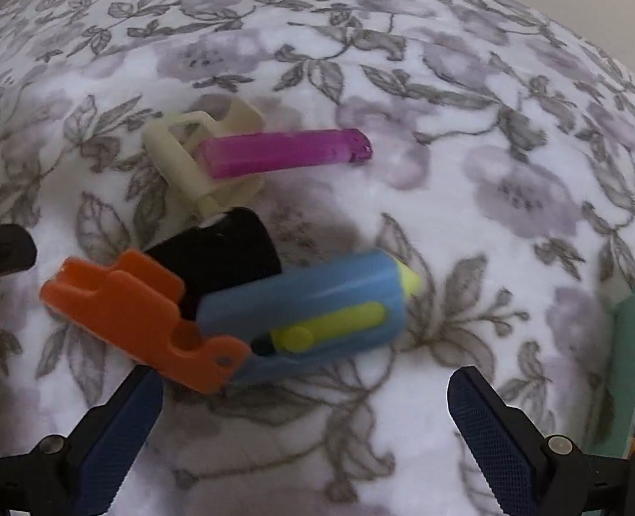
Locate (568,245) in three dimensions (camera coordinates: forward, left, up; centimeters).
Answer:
(16.0, -13.4, 0.7)

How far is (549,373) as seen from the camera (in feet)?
0.441

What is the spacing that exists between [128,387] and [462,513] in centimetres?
13.4

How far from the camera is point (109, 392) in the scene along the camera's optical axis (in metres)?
0.126

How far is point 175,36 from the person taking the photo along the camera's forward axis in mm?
224

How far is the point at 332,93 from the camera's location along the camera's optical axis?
0.194 metres

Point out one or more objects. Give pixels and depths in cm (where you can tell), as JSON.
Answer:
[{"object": "orange block", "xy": [145, 320], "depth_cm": 10.0}, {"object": "teal-rimmed tray", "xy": [633, 338]}, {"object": "floral tabletop", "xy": [501, 178], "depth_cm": 17.4}, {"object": "black cylinder", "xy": [230, 252], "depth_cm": 12.0}, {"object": "cream clip", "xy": [183, 162], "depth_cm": 13.6}]

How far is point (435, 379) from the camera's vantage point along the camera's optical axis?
0.134 m

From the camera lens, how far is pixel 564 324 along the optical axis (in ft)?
0.471

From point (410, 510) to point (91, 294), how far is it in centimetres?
13.8

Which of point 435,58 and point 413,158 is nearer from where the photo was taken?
point 413,158

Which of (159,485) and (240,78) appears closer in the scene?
(159,485)

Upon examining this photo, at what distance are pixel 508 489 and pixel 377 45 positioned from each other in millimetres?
248

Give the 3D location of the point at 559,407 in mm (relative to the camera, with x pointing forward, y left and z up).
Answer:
(128, -112, -67)

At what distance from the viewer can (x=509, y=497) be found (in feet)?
0.211

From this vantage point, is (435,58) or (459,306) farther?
(435,58)

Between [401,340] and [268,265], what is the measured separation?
61 millimetres

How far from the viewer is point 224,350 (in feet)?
0.365
